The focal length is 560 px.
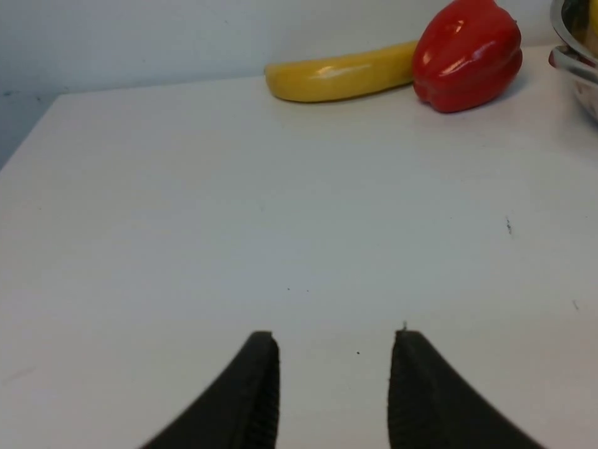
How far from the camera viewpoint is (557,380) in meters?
0.262

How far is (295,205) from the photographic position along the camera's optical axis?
39.2cm

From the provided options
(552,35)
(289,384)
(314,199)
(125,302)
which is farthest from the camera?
(552,35)

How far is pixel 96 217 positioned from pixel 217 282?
0.404ft

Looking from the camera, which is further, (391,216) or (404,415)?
(391,216)

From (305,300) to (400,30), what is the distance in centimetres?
32.9

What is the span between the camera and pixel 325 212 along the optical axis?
1.253ft

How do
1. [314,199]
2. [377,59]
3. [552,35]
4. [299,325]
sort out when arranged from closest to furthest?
[299,325] → [314,199] → [377,59] → [552,35]

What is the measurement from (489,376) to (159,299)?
19.1 centimetres

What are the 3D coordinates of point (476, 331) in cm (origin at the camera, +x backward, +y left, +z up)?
(-29.0, -9.3, -5.6)

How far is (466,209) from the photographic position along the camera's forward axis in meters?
0.365

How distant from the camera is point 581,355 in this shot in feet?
0.888

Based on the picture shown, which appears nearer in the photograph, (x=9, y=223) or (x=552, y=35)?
(x=9, y=223)

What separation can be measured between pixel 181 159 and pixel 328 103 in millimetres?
139

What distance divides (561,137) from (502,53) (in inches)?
3.17

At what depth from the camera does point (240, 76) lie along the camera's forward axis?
57.1 centimetres

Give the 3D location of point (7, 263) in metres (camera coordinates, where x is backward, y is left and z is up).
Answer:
(-0.383, 0.193, -0.026)

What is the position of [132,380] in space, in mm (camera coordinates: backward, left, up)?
(-295, 86, -81)

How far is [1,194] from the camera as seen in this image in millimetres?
449

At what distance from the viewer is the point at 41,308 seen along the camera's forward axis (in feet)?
1.135

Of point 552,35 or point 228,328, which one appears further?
point 552,35

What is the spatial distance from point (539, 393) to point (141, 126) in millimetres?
392

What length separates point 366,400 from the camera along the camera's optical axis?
268 millimetres
